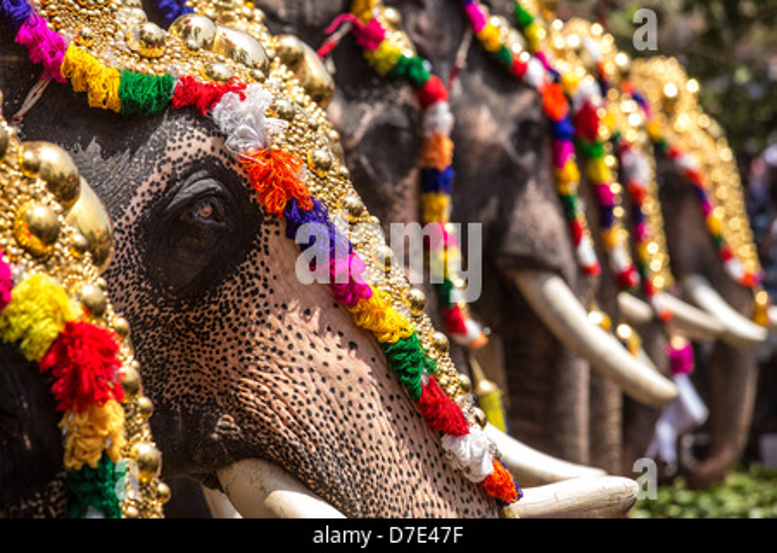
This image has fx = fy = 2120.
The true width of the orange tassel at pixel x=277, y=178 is nine centimetres.
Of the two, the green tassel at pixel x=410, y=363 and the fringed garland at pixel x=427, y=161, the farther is the fringed garland.
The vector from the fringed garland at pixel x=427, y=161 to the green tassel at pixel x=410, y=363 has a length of one hundred twenty-six centimetres.
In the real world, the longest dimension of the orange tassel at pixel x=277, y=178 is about thirteen centimetres.
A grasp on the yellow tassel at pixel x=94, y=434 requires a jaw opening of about nine centimetres.
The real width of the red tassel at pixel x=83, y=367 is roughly ten centimetres.
